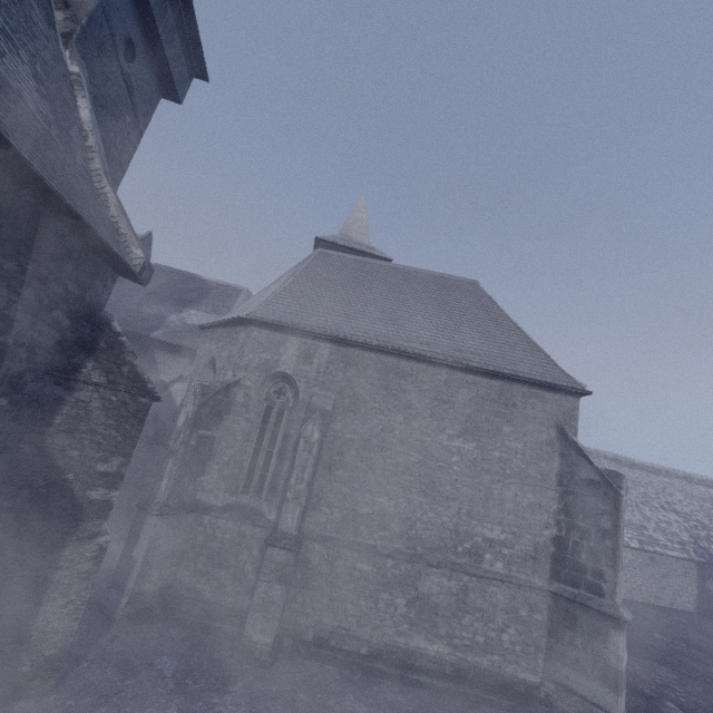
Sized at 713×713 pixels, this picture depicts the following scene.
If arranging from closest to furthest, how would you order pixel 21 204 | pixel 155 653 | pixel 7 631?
pixel 21 204 < pixel 7 631 < pixel 155 653

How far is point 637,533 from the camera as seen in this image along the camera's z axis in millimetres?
22219

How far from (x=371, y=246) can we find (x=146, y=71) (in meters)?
13.0

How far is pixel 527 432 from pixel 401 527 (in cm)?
433

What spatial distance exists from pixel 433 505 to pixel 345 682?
4.19 meters

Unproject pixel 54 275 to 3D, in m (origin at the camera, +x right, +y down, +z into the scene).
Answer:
(-4.52, -1.21, 5.32)

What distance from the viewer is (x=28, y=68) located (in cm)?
539

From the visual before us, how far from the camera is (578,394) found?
10.1 meters

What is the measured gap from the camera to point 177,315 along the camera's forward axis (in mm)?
16141

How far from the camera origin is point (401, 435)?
9922 mm

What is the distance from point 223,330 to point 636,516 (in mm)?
28183

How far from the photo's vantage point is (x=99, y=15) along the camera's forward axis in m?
7.79

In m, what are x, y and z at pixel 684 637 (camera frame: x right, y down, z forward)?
(14.55, 12.48, 15.81)

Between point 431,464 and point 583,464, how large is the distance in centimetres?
390

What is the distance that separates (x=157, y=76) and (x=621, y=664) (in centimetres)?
1873

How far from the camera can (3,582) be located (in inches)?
210

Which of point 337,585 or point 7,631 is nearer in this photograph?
point 7,631

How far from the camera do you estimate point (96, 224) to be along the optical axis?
17.5 ft

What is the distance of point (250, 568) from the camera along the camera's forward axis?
893 cm

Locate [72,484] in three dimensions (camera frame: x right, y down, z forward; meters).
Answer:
(-4.70, 2.11, 5.91)

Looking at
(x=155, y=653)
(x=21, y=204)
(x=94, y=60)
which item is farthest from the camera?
(x=94, y=60)

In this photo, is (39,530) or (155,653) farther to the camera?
(155,653)
